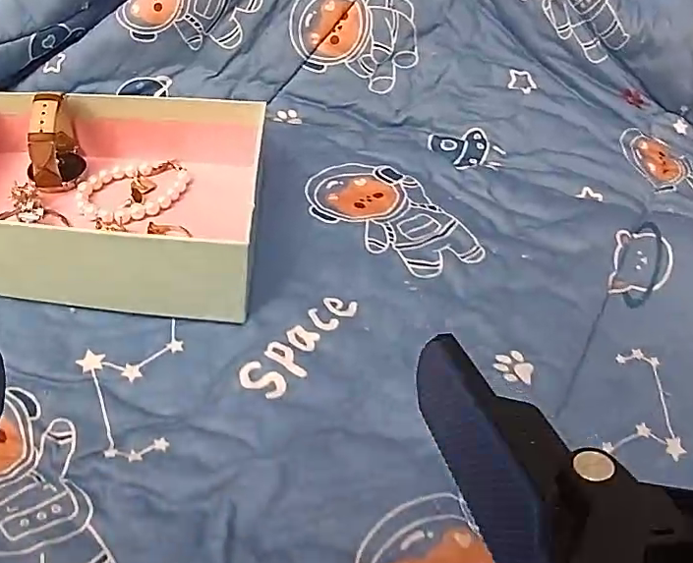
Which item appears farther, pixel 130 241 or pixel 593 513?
pixel 130 241

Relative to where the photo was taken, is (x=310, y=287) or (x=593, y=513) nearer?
(x=593, y=513)

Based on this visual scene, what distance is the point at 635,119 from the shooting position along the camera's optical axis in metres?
0.477

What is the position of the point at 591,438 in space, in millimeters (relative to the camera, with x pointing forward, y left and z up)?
(263, -117, -76)

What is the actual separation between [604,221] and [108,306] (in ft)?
1.020

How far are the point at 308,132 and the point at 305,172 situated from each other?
0.185 feet

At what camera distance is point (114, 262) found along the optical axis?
261 millimetres

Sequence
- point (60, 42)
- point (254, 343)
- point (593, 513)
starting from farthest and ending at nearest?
point (60, 42) → point (254, 343) → point (593, 513)

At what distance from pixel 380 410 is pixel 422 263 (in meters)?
0.103

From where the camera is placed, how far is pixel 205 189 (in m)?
0.374

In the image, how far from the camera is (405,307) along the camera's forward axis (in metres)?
0.311

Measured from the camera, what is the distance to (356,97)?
45.8cm

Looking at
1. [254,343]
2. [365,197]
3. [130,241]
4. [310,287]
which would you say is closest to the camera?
[130,241]

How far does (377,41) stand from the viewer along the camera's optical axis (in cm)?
45.0

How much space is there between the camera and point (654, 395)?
0.283 m

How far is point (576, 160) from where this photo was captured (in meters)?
0.441

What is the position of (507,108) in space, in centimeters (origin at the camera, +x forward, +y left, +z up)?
(46.7, -13.5, 13.3)

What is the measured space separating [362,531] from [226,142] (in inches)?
10.47

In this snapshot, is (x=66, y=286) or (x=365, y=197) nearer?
(x=66, y=286)

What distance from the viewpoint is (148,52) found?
1.430ft

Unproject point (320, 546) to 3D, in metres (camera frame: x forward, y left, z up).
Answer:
(0.211, 0.005, -0.099)

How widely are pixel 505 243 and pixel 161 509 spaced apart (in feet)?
0.809

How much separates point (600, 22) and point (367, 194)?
27.3 cm
